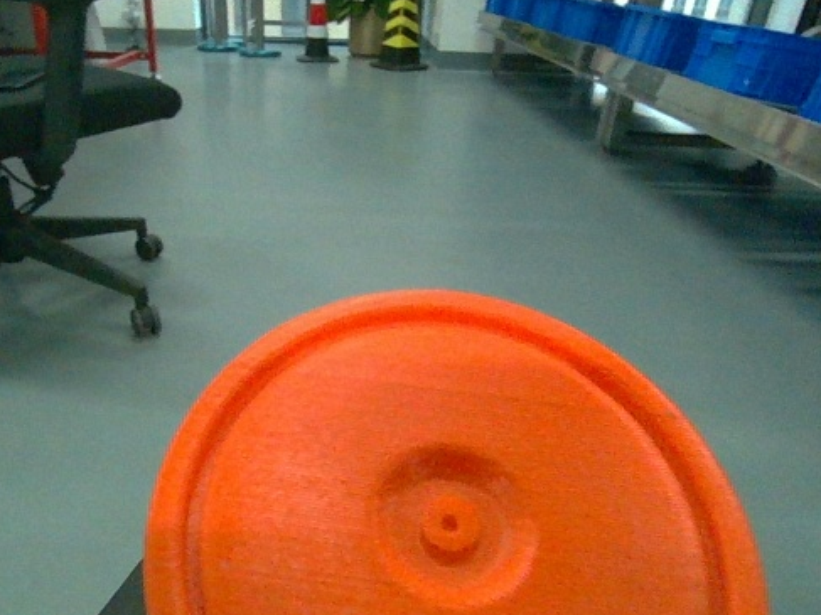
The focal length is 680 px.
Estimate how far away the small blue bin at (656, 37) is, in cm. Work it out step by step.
Actual size ≈ 14.7 cm
Edges: (649, 62), (664, 10)
Size in pixels = √((664 - 649)² + (62 - 10)²) = 54 px
Distance = focal length · actual size / size in pixels = 680 · 14.7 / 54 = 185.1 cm
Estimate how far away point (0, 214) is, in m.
1.32
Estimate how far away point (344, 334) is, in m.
0.07
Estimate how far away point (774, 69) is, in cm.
153.7
